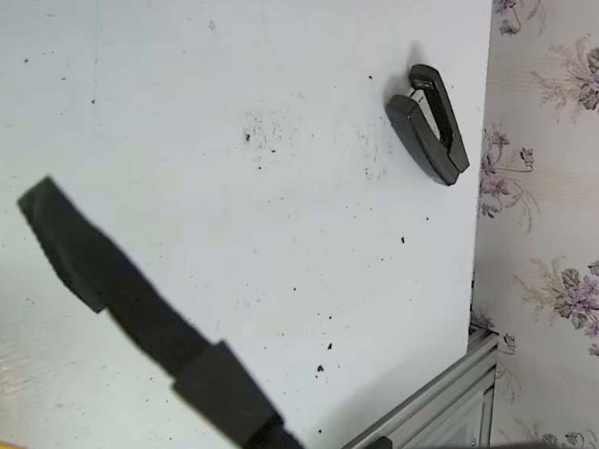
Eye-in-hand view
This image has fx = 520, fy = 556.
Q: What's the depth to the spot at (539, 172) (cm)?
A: I'd say 56.6 centimetres.
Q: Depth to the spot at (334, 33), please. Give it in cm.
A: Its depth is about 37.5 centimetres.
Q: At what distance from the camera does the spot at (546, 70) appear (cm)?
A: Looks like 53.3 centimetres.
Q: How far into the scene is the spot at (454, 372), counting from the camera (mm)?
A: I'd estimate 593 millimetres.
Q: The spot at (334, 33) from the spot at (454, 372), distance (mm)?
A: Approximately 395 millimetres.
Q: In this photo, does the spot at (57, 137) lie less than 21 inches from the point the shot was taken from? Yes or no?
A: yes
